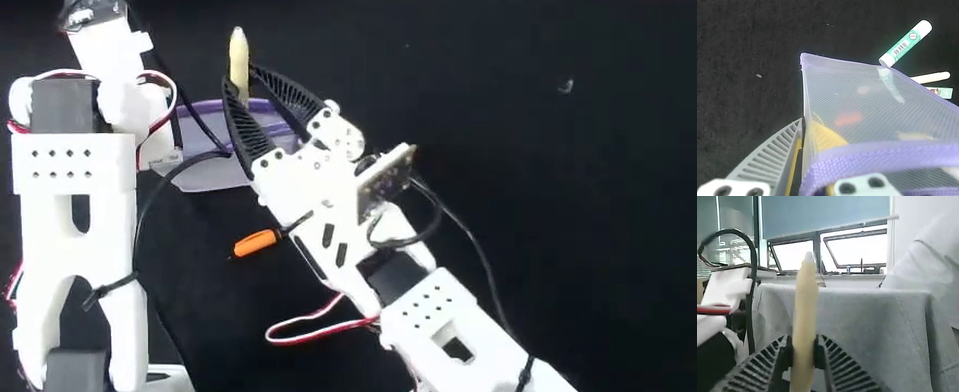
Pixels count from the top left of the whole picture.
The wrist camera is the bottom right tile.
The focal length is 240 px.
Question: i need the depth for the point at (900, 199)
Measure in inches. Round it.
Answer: 77 inches.

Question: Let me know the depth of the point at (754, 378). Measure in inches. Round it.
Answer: 4 inches.

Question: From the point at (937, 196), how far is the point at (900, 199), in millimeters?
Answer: 273 millimeters.

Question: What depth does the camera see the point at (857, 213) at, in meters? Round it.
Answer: 2.16 meters.

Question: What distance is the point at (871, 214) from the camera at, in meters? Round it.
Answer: 2.09 meters.

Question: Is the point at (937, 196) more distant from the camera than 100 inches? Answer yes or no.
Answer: No.

